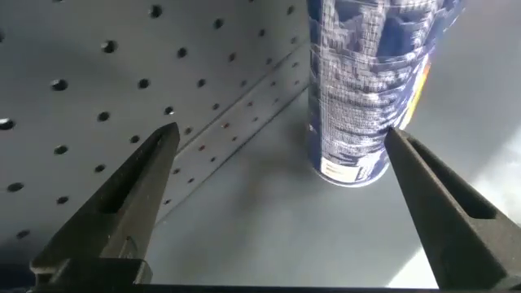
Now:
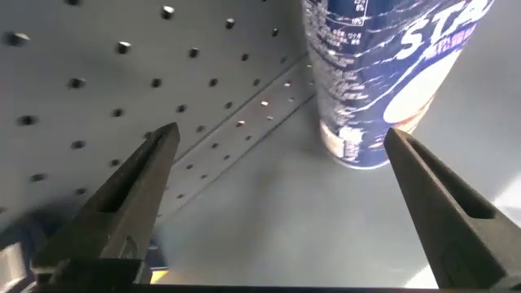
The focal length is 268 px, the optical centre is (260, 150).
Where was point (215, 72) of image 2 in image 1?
[203, 72]
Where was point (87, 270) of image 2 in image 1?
on the gripper
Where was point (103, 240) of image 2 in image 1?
on the gripper
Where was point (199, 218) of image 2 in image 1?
[187, 223]
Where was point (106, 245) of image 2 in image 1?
on the gripper
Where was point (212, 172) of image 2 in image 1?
[199, 176]
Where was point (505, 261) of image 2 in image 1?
on the gripper
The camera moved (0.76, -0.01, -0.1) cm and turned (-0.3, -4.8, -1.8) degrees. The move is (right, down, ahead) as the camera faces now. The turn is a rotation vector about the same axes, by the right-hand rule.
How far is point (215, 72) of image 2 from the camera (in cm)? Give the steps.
In image 1: (203, 72)
Lens distortion: small
Without the rotation = (203, 72) rotated by (0.3, 4.8, 1.8) degrees = (228, 70)
Shift in x = 228 - 215 = 13 px
Pixels from centre = 228 - 260 = -32 px
Depth = (focal length × move right - pixels from centre × move ahead) / shift = (268 × 0.76 - (-32) × (-0.1)) / 13 = (203.68 - 3.2) / 13 = 200.48 / 13 = 15.4 cm
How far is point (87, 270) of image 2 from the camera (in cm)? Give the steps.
In image 1: it moves with the camera, so can't triangulate
Depth by eye ≈ 6.2 cm
